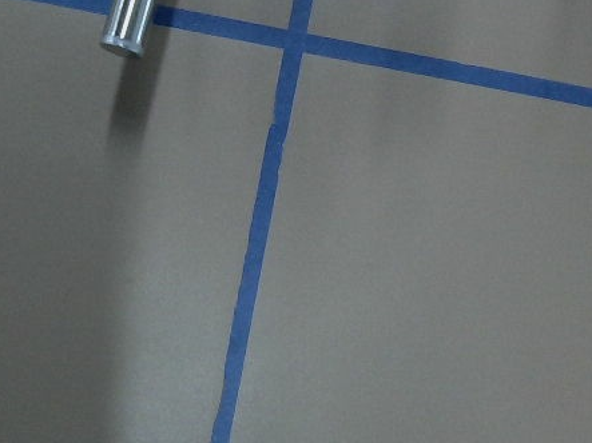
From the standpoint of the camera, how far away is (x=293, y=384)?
337 mm

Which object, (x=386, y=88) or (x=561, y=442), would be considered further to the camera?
(x=561, y=442)

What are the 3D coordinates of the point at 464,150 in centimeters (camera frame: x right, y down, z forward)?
(8.9, -3.8, 33.3)

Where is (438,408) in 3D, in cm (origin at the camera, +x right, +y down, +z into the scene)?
(7.7, 10.1, 34.9)

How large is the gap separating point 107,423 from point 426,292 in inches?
7.21

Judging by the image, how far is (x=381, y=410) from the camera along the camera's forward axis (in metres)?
0.345

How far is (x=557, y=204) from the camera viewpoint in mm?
344

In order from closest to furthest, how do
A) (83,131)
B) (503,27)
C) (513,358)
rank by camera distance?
(83,131) < (503,27) < (513,358)

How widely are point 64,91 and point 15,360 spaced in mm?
142

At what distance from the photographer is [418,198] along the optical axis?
33.3cm

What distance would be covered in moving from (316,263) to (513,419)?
14.0 cm

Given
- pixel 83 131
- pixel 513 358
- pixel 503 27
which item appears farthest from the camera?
pixel 513 358

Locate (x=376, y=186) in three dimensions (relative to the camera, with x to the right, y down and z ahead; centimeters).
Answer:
(4.2, -1.9, 32.9)

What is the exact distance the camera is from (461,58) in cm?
32.7

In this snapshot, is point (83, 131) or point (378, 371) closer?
point (83, 131)

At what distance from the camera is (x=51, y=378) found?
31.9 cm

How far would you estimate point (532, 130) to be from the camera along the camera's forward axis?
33.7 cm

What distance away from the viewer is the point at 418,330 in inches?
13.47

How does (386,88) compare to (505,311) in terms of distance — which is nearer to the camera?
(386,88)

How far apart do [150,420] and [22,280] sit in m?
0.100

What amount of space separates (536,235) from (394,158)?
3.47 inches

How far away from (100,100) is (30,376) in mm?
149

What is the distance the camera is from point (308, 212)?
326 millimetres
